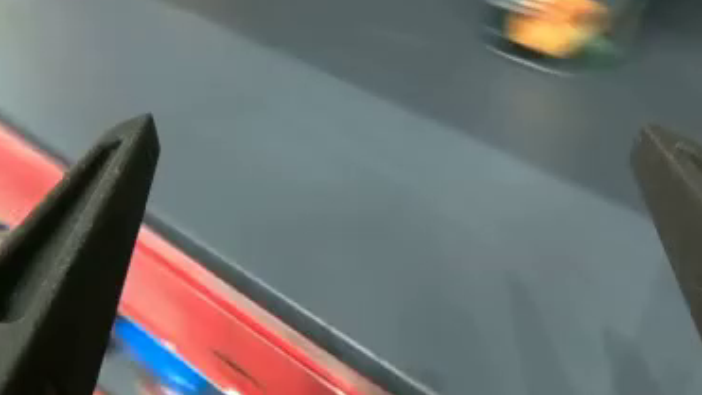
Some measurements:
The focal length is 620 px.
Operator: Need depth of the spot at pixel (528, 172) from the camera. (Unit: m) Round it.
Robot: ~0.28 m
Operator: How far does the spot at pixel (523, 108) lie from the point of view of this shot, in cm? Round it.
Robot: ~31 cm
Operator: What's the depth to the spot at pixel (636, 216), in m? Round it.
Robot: ~0.26 m
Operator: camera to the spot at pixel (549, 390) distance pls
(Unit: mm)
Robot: ~213 mm
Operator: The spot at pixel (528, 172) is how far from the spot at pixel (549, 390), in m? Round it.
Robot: ~0.10 m
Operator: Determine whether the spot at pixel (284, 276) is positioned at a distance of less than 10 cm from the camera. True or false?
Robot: false
